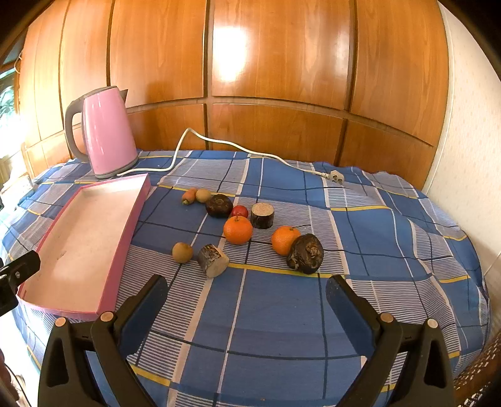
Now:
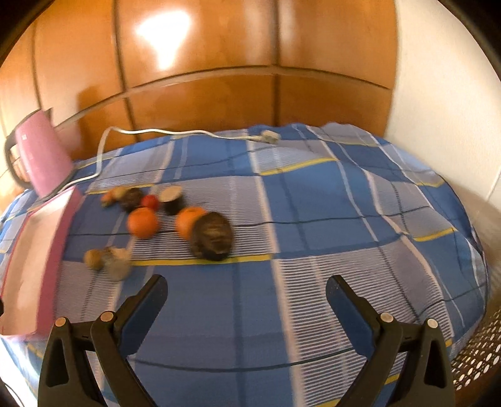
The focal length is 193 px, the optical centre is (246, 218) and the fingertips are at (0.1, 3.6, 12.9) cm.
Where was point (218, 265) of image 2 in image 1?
[306, 277]
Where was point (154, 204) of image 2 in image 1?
[246, 215]
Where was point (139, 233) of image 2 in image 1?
[235, 238]
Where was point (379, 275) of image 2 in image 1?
[413, 301]
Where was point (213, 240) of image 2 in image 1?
[312, 257]
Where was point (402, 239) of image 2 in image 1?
[430, 278]
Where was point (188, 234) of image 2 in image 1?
[283, 248]
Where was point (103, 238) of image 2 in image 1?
[185, 233]
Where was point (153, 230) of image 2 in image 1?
[247, 238]
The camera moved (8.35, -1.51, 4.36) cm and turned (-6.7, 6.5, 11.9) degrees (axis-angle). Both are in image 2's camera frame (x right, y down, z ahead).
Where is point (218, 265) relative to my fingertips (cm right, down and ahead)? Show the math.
In image 1: (306, 277)
Lens distortion: too large to triangulate
Estimated depth ≈ 18.4 cm
Right of the camera ≈ -2.8 cm
Down from the camera ≈ 4.6 cm
From the fingertips = (right, down, depth) − fingertips = (-2.8, 4.6, 18.4) − (0.1, 3.6, 12.9) = (-2.9, 1.0, 5.5) cm
Is that point where the fingertips would close? no
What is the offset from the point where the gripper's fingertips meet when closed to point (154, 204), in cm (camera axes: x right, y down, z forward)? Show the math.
In image 1: (246, 215)
Lens distortion: too large to triangulate
Estimated depth ≈ 23.6 cm
Right of the camera ≈ -12.3 cm
Down from the camera ≈ -1.9 cm
From the fingertips = (right, down, depth) − fingertips = (-12.3, -1.9, 23.6) − (0.1, 3.6, 12.9) = (-12.4, -5.5, 10.7) cm
Is that point where the fingertips would close? no
